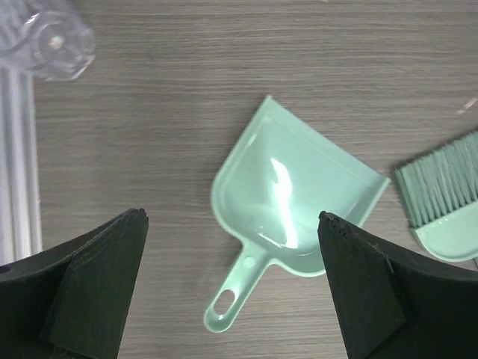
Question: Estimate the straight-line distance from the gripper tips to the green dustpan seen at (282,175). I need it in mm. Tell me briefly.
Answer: 147 mm from the fingertips.

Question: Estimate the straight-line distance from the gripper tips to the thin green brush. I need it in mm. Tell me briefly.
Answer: 248 mm from the fingertips.

